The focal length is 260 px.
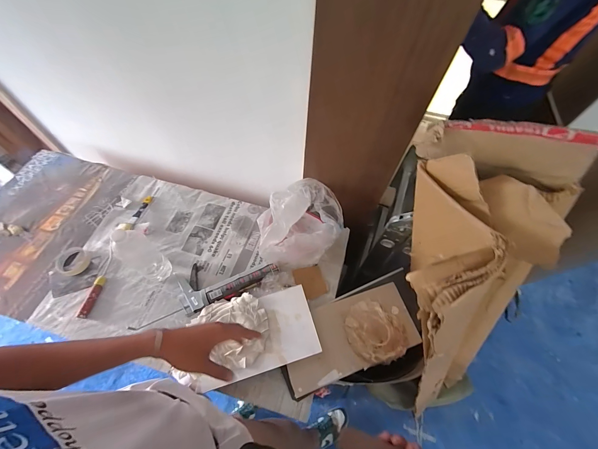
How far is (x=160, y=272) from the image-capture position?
79.2 cm

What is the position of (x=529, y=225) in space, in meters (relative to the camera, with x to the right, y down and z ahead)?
(0.376, 0.002, 0.427)

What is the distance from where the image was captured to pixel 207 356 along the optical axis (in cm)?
42.0

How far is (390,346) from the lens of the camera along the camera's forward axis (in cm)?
72.4

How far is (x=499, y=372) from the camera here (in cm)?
132.8

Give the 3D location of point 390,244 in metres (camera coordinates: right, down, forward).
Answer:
(0.298, 0.065, 0.850)

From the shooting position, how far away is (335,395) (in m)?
1.293

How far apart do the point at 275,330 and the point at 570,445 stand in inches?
63.65

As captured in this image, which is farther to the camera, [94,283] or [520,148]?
[94,283]

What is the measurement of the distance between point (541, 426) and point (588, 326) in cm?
61.8

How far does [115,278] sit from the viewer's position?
790 millimetres

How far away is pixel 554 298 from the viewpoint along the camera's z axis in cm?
154.5

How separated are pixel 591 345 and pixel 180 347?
2051 mm

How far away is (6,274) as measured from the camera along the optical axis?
0.781m

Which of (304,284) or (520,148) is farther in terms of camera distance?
(304,284)

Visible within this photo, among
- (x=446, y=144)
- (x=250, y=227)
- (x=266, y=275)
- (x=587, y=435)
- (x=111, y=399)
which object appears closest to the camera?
(x=111, y=399)

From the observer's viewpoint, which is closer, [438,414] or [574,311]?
[438,414]

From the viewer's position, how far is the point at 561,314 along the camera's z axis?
1.497m

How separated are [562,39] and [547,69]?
10.3cm

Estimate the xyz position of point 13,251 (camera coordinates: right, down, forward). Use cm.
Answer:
(-88.7, 8.3, 81.2)

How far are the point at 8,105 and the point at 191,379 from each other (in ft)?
4.042

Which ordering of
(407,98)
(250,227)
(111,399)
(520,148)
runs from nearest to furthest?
1. (111,399)
2. (520,148)
3. (407,98)
4. (250,227)

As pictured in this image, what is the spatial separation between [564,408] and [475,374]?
0.449 m
